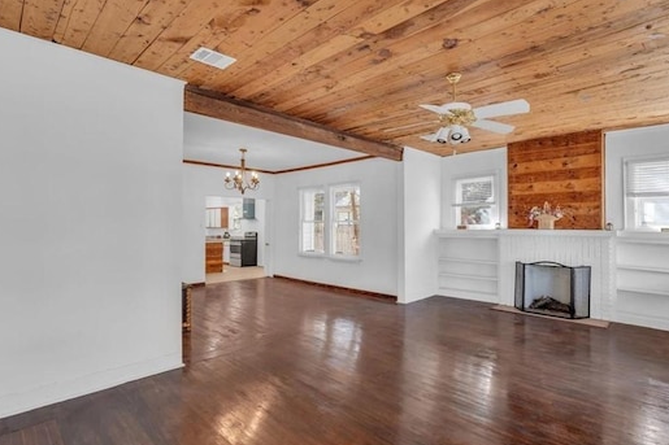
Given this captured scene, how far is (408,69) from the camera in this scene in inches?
126

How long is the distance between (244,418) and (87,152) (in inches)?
92.4

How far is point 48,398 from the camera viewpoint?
2.83m

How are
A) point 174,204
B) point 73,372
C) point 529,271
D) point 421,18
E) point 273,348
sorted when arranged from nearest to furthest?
1. point 421,18
2. point 73,372
3. point 174,204
4. point 273,348
5. point 529,271

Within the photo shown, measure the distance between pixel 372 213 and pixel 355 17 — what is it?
4.88 metres

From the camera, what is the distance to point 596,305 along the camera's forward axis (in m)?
5.30

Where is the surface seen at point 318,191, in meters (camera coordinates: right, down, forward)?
(-0.34, -0.69, 8.38)

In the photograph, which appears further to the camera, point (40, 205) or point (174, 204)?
point (174, 204)

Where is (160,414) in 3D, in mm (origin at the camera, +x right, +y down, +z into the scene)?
(-1214, 1344, 2696)

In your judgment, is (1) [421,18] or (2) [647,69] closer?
(1) [421,18]

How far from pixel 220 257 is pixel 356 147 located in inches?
238

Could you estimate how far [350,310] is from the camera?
5.87 m

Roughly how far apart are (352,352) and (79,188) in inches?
113

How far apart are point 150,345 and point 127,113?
6.52ft

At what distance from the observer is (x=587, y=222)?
17.9 feet

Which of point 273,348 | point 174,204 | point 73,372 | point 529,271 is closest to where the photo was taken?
point 73,372

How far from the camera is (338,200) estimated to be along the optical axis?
8.00 meters

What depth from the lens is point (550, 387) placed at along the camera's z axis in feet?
10.2

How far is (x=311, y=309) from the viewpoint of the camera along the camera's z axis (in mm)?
5963

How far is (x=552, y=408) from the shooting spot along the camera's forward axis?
109 inches

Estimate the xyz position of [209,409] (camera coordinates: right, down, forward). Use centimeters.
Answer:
(-90, 135, 278)

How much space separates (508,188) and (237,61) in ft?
16.0

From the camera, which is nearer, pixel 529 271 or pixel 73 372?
pixel 73 372
